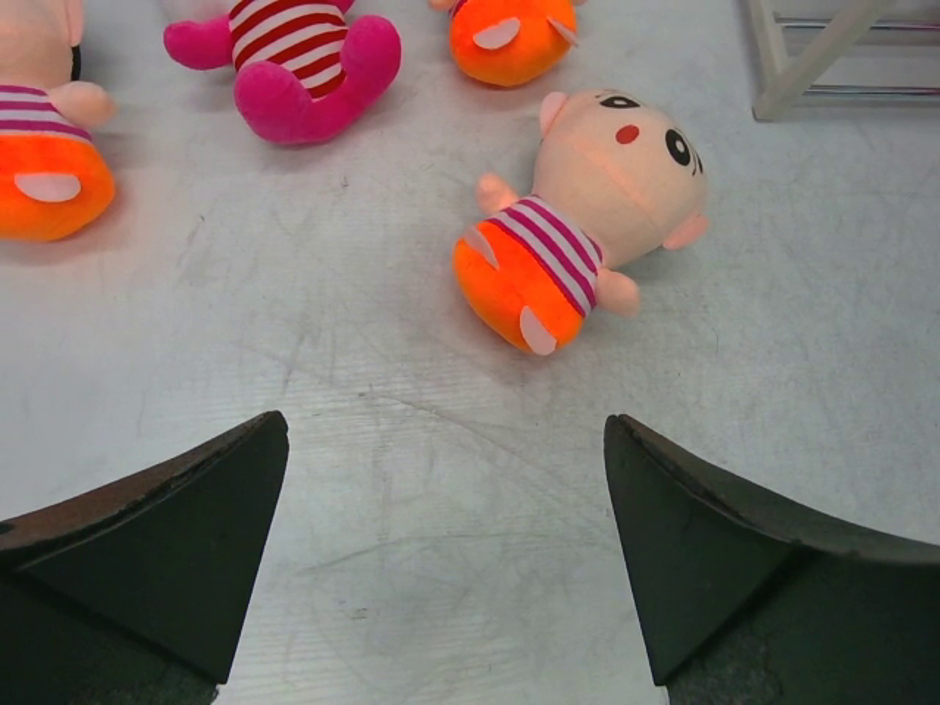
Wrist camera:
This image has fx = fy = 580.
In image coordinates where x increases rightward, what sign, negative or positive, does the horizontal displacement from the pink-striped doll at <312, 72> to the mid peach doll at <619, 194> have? positive
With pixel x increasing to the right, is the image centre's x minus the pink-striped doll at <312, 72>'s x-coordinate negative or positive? positive
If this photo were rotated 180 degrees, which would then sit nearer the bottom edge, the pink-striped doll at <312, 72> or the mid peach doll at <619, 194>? the pink-striped doll
